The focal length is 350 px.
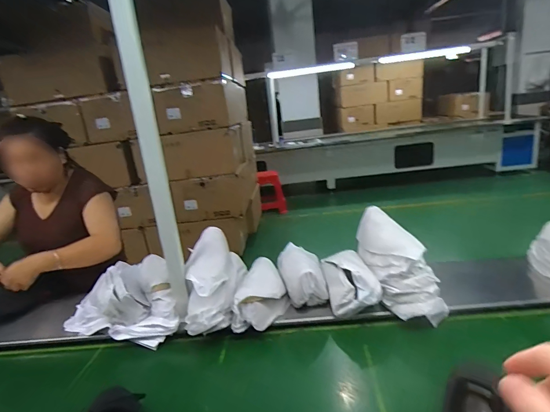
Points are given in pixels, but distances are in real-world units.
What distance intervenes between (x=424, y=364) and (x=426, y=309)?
0.430 feet

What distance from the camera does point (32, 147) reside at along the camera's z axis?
3.335ft

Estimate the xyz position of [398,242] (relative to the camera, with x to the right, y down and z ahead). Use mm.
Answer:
(307, 90, 866)

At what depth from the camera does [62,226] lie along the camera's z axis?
3.648ft

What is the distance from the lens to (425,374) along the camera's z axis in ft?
2.251

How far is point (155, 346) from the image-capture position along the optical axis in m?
0.859

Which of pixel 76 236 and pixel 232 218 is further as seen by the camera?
pixel 232 218

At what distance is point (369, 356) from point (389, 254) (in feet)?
0.825

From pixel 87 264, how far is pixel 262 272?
1.857 feet

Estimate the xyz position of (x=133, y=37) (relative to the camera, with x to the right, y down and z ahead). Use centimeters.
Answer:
(-29.8, -35.5, 73.2)

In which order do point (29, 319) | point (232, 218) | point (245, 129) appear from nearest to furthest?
point (29, 319), point (232, 218), point (245, 129)

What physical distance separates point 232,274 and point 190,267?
11.7 centimetres

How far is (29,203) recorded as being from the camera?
103.8cm

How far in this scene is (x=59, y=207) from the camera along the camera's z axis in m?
1.089

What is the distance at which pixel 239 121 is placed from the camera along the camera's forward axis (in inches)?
106.36

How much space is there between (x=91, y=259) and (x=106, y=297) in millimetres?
291

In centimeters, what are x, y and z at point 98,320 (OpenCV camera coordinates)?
(-45.6, 29.7, 89.8)

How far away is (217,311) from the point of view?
0.840 meters

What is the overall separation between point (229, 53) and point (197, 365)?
231.0 cm

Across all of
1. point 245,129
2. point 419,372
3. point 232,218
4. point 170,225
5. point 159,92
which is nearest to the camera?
point 419,372

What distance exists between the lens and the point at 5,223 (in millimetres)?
1027

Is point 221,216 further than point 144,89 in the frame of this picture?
Yes

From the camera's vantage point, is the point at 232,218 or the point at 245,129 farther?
the point at 245,129
